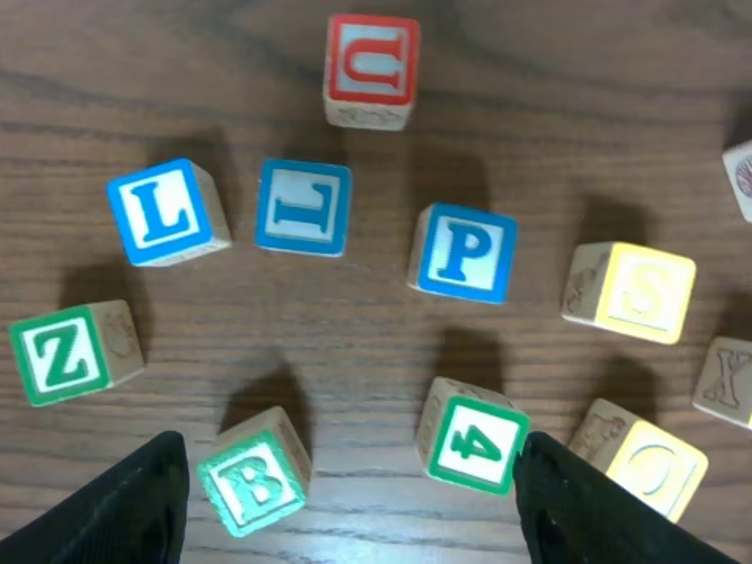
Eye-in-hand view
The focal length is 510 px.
### If you scatter-plot the objects' pixel coordinates on matplotlib's default y-up axes without inverting them, which of the cube @ x=256, y=469 or the blue block @ x=304, y=198 is plotted higher?
The cube

### Cutting away the image from the bottom up, is the yellow-faced block @ x=643, y=456 gone before the blue block @ x=304, y=198?
Yes

### If the yellow-faced block @ x=643, y=456's image x-coordinate (increasing rightward) were mistakenly reported using the blue block @ x=304, y=198's, would the value be too large or too small?
Too small

### Between the claim that the yellow-faced block @ x=643, y=456 is further left than the cube @ x=256, y=469 and the claim that the cube @ x=256, y=469 is further left than the yellow-faced block @ x=643, y=456, which is correct, the second claim or the first claim?
The second claim

